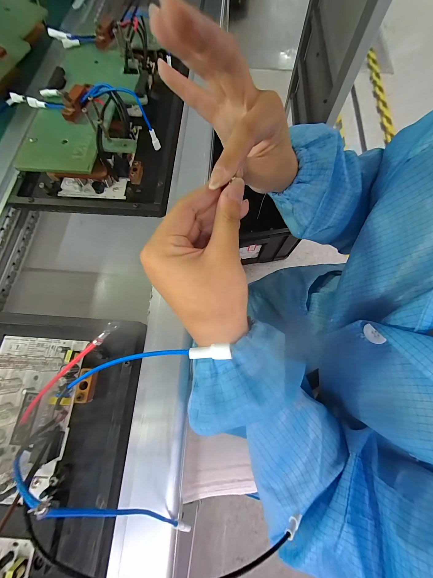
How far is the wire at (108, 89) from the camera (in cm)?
25.3
